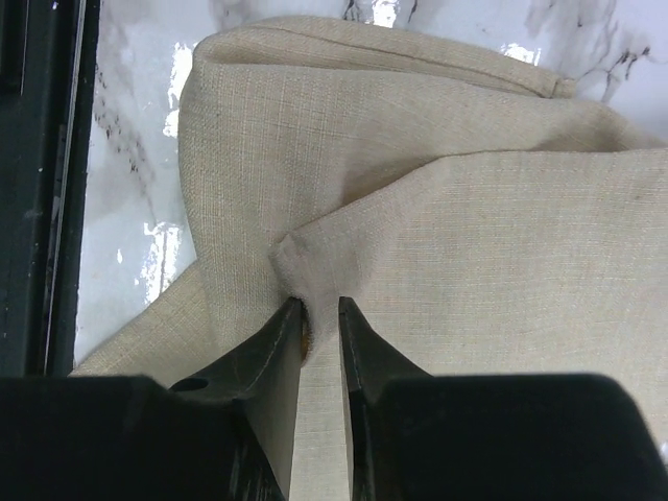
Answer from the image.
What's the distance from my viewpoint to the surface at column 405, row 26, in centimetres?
roughly 16.2 centimetres
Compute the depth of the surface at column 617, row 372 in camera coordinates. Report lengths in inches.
roughly 8.0 inches
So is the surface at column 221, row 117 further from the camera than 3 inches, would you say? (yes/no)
yes
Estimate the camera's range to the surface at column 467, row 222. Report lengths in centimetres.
roughly 17.6 centimetres
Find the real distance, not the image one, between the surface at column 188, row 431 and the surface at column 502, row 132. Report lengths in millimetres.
roughly 164 millimetres
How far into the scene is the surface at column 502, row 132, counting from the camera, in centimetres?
roughly 16.7 centimetres
